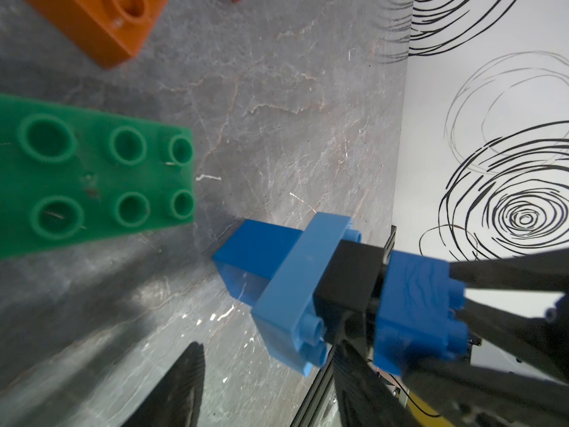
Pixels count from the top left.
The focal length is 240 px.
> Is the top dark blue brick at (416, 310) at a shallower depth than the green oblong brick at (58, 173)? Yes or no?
No.
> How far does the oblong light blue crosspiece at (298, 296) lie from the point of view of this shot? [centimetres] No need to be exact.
I'd say 9 centimetres.
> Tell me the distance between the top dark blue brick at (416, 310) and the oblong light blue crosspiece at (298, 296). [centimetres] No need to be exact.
It comes to 4 centimetres.
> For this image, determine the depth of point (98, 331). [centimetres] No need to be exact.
Roughly 8 centimetres from the viewpoint.
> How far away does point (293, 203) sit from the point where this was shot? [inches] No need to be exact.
The camera is 7 inches from point (293, 203).
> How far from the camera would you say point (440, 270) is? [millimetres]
91 millimetres or so.
